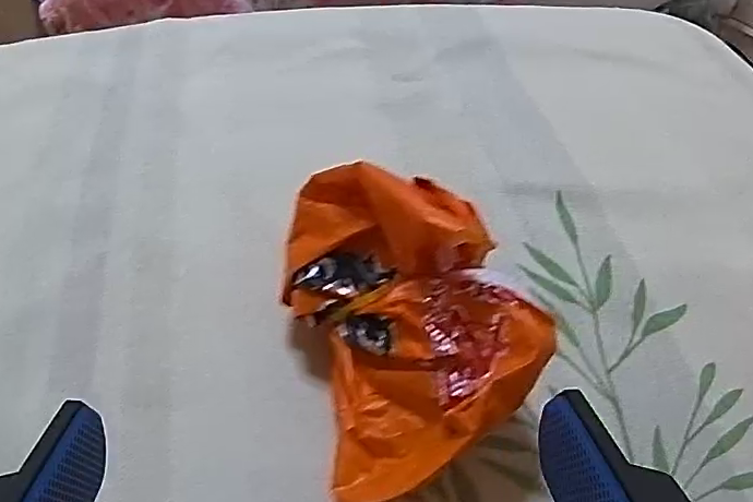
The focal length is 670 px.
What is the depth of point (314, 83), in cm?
26.2
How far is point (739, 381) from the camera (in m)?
0.160
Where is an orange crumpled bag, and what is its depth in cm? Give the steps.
Location: (408, 332)
Edge pixels: (380, 167), (456, 458)
Apparent size = √((456 − 380)² + (458 − 167)²) = 301 px
Physical size ≈ 6.4 cm
Distance = focal length × physical size ÷ apparent size = 670 × 6.4 ÷ 301 = 14.2 cm
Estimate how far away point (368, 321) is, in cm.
14.9
